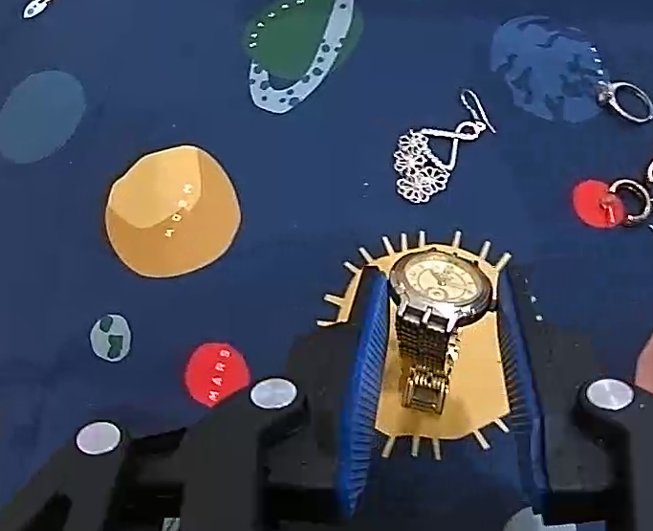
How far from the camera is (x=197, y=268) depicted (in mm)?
183

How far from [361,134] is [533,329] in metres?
0.123

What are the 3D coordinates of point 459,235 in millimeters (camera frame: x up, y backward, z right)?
(9, -185, 42)

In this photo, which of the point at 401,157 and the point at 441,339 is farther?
the point at 401,157

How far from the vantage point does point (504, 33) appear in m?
0.214

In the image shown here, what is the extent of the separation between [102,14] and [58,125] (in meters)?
0.056

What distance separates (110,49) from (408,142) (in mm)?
125

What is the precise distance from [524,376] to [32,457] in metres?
0.151

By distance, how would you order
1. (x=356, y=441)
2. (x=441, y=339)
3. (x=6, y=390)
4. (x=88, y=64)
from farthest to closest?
(x=88, y=64), (x=6, y=390), (x=441, y=339), (x=356, y=441)

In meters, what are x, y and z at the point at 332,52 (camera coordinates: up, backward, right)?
(0.079, -0.211, 0.001)

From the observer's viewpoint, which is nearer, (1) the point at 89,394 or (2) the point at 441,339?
(2) the point at 441,339

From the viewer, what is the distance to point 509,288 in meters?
0.107

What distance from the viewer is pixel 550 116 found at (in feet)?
0.660

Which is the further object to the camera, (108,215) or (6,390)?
(108,215)

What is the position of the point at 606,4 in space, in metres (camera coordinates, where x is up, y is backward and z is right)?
(0.113, -0.220, 0.123)

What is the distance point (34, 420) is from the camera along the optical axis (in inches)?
6.51

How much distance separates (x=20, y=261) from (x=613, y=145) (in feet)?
0.711

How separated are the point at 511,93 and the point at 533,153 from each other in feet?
0.088

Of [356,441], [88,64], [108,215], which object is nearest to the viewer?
[356,441]

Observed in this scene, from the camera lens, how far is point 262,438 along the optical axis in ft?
0.249

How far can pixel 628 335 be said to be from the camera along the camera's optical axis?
0.172 m

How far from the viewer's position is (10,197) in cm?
19.1

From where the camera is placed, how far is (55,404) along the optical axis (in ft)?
0.548
